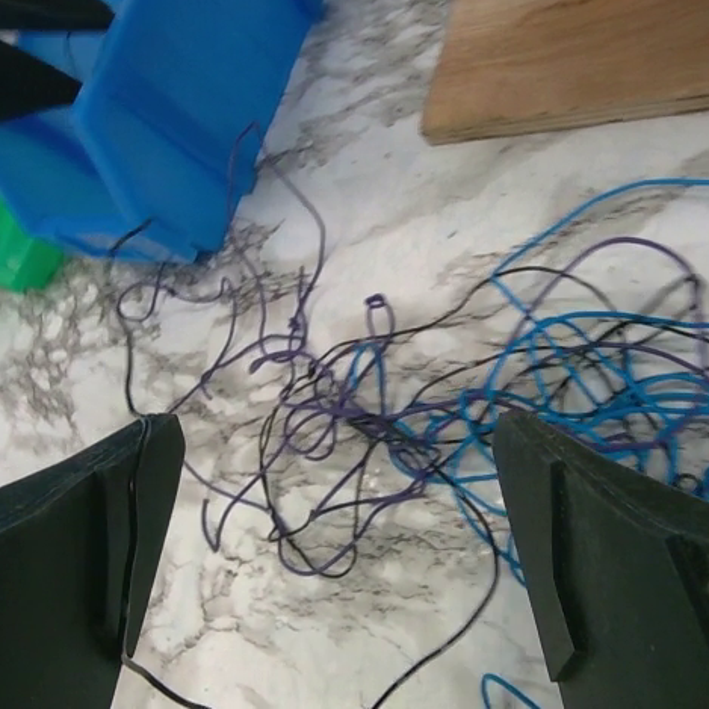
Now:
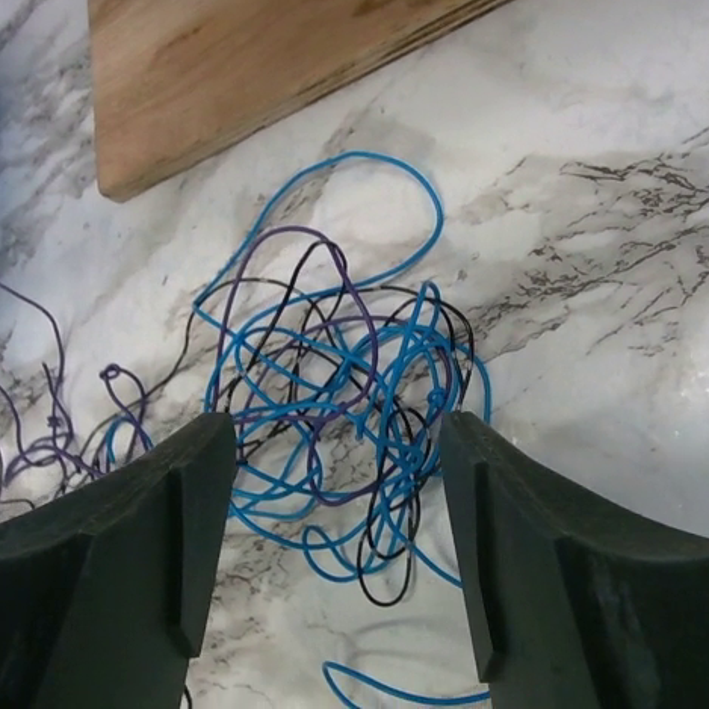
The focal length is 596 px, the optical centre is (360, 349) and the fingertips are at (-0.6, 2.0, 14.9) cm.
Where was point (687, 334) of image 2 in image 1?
out of view
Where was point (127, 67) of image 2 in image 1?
[493, 17]
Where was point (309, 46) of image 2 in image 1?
out of view
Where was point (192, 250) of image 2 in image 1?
[492, 215]
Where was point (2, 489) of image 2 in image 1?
[221, 362]
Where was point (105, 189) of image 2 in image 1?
[427, 128]
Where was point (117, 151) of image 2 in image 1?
[452, 96]
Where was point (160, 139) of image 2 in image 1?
[503, 98]
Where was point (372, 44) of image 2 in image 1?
out of view
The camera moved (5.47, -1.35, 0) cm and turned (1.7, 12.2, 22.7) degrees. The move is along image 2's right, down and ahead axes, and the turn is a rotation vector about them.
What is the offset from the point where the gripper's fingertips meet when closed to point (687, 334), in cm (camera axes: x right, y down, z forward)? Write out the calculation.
Same point in image 1: out of view, so can't triangulate
Estimated depth ≈ 17.5 cm
Right of the camera = (x − centre x) × depth ÷ focal length = (687 − 360) × 17.5 ÷ 596 = 9.6 cm
Down from the camera = (y − centre y) × depth ÷ focal length = (334 − 349) × 17.5 ÷ 596 = -0.4 cm
From the fingertips = (right, down, depth) − fingertips = (9.6, -0.4, 17.5) − (-0.6, 2.0, 14.9) = (10.2, -2.4, 2.6) cm
Between the fingers? no
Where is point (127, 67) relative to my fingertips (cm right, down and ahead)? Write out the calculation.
Same point in image 1: (493, 17)
Lens distortion: small
With the camera's turn undone = (493, 17) rotated by (-1.7, -12.2, -22.7) degrees = (235, 39)
Shift in x = 235 − 127 = 108 px
Pixels from centre = 235 − 360 = -125 px
Depth = (focal length × move right − pixels from centre × move ahead) ÷ shift = (596 × 5.47 − (-125) × 0) ÷ 108 = (3260.12 − 0) ÷ 108 = 3260.12 ÷ 108 = 30.2 cm
Right of the camera ≈ -12.0 cm
Down from the camera ≈ -14.5 cm
From the fingertips = (right, down, depth) − fingertips = (-12.0, -14.5, 30.2) − (-0.6, 2.0, 14.9) = (-11.4, -16.5, 15.3) cm
Between the fingers? no
